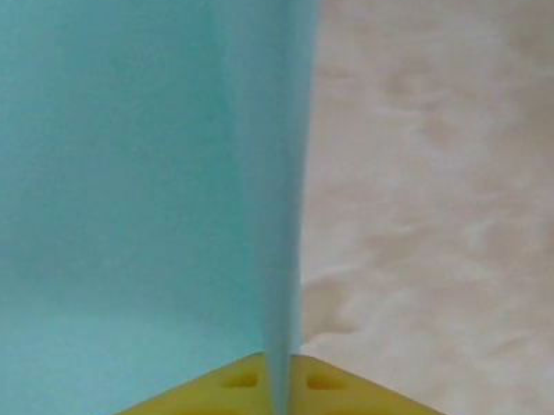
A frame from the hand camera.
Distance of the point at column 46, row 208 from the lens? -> 0.197 m
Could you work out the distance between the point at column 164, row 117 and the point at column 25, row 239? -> 0.067 m
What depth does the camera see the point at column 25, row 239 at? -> 0.196 m
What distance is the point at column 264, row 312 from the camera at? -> 0.230 m
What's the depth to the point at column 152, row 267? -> 0.211 m
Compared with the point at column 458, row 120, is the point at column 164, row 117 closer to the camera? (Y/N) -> Y
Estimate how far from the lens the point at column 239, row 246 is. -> 0.222 m
